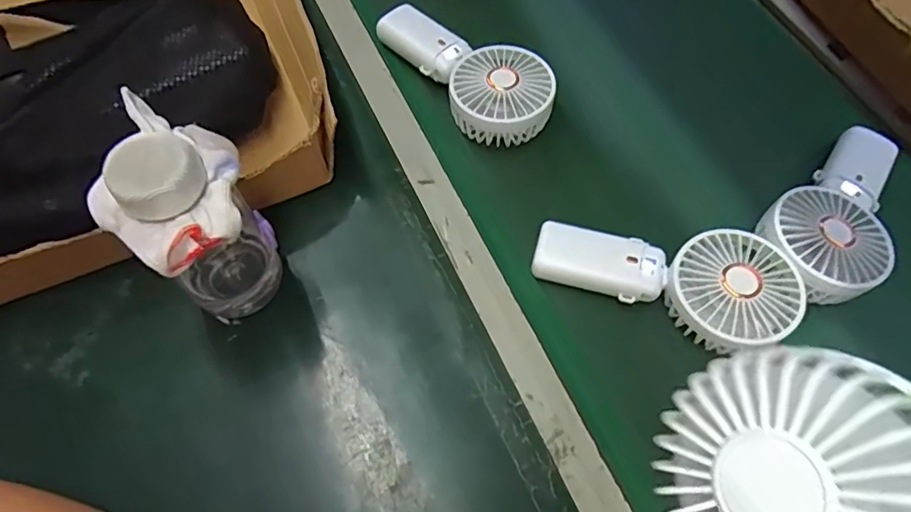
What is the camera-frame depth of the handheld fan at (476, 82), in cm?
50.7
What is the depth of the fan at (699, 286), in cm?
40.0
